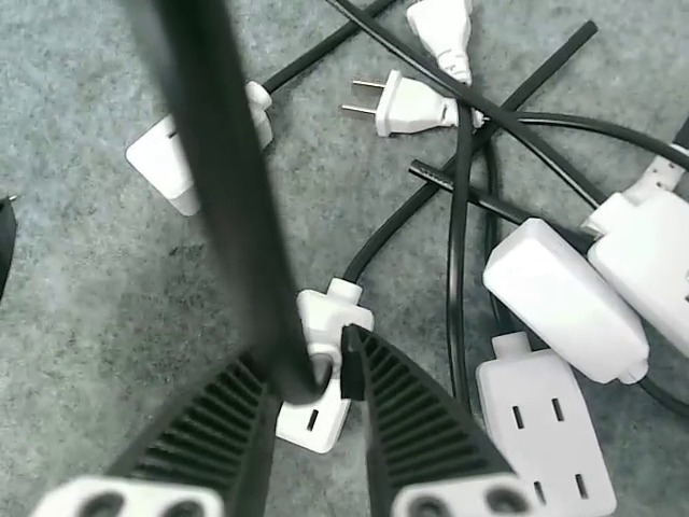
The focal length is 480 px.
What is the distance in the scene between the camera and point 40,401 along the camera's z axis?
7.62 inches

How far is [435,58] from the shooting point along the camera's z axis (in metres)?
0.185

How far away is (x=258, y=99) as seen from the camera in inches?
7.41

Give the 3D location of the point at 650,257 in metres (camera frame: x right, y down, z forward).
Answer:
(0.085, 0.000, 0.139)

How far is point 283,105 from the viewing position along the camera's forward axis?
0.661ft

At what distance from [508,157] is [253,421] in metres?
0.137

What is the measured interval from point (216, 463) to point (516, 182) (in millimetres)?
143

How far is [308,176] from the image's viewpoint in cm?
19.4

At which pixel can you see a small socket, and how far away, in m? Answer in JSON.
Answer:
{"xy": [319, 414], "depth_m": 0.157}

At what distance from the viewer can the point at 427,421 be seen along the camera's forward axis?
0.306ft

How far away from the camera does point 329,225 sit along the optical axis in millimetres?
188

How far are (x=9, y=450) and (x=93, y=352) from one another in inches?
2.02

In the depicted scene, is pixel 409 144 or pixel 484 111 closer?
pixel 484 111

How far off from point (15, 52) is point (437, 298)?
0.744 ft

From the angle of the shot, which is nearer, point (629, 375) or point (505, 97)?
point (629, 375)

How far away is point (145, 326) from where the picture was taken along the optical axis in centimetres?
19.3

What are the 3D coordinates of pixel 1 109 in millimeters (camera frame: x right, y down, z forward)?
(-163, -69, 223)

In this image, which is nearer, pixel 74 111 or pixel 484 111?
pixel 484 111
